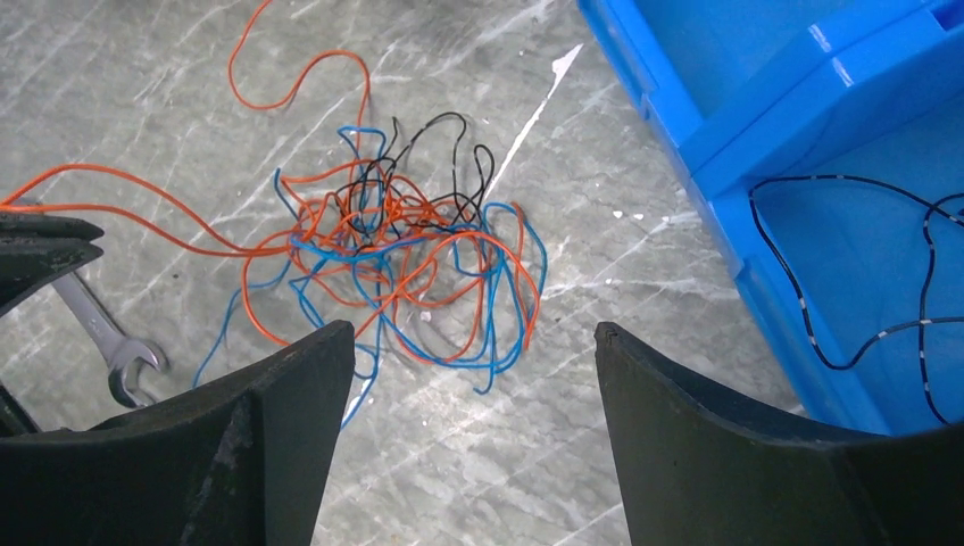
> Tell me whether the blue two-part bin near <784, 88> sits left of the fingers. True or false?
False.
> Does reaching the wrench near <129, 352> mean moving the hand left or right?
Left, judging by the image.
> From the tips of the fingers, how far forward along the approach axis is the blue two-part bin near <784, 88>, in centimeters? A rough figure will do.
Around 6 centimeters forward.
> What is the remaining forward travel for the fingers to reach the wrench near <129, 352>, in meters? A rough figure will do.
Estimated 0.10 meters.
